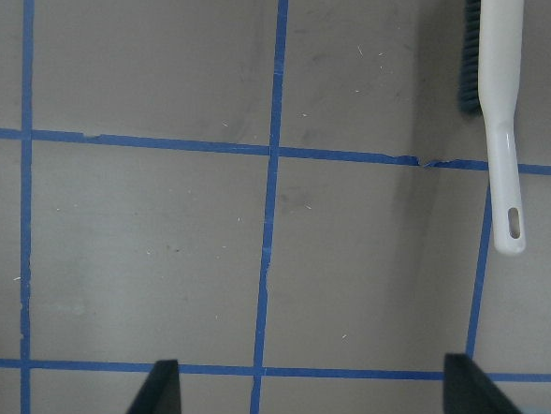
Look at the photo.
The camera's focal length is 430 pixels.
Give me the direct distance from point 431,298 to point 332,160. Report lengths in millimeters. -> 188 mm or so.
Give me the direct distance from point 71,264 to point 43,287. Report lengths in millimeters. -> 38 mm or so.
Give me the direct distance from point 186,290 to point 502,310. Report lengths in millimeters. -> 351 mm or so.
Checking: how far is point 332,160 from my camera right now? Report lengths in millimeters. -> I'd say 450 mm.
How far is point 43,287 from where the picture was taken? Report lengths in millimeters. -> Roughly 445 mm from the viewpoint.
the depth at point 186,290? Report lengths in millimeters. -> It's about 456 mm away.
